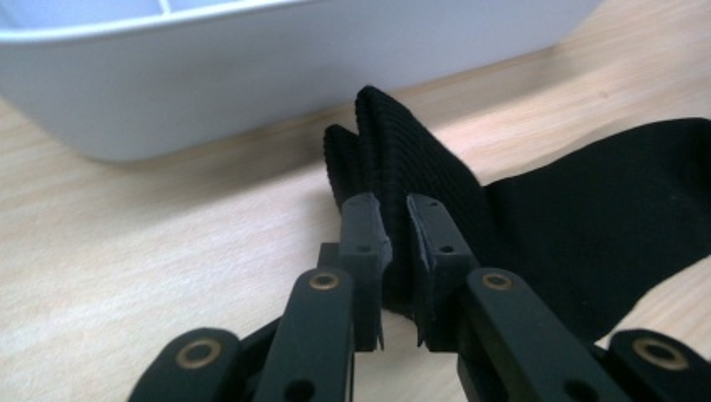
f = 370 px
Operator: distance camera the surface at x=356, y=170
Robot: 13 cm
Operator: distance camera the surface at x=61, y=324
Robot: 13 cm
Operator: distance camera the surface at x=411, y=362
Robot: 15 cm
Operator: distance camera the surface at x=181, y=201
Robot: 16 cm
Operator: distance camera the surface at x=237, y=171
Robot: 17 cm
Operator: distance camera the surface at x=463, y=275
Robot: 8 cm
